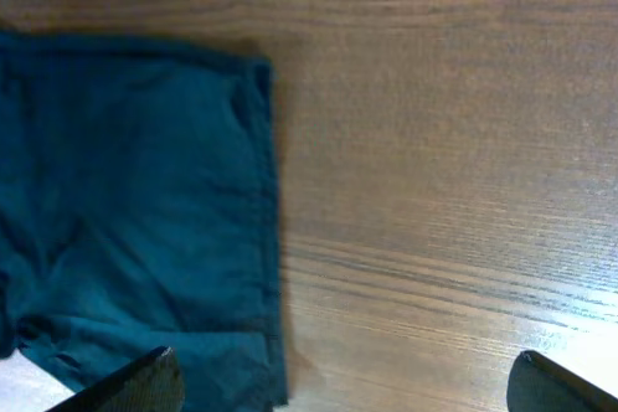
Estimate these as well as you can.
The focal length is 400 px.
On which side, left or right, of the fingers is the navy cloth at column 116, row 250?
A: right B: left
B

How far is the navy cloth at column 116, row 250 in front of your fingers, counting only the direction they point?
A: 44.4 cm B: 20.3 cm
B

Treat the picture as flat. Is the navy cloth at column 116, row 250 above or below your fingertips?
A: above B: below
A

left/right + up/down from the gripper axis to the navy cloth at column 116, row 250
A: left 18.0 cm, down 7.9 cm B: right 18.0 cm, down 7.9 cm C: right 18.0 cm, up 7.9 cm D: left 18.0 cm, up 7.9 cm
A

